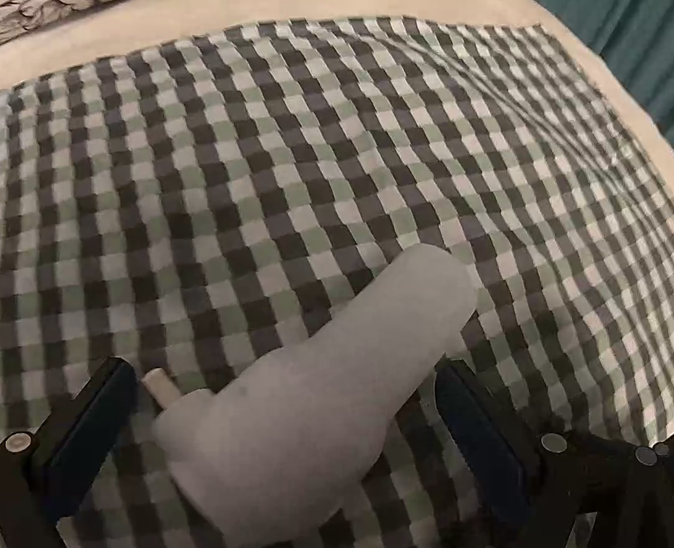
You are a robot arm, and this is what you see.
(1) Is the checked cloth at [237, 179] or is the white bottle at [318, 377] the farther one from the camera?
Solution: the checked cloth
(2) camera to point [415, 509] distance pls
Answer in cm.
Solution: approximately 10.8 cm
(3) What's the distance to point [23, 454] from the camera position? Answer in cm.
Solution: approximately 5.5 cm
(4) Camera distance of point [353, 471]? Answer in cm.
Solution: approximately 8.6 cm
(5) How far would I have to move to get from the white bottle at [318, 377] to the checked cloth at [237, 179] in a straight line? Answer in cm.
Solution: approximately 8.9 cm
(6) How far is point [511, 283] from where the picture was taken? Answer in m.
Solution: approximately 0.149 m
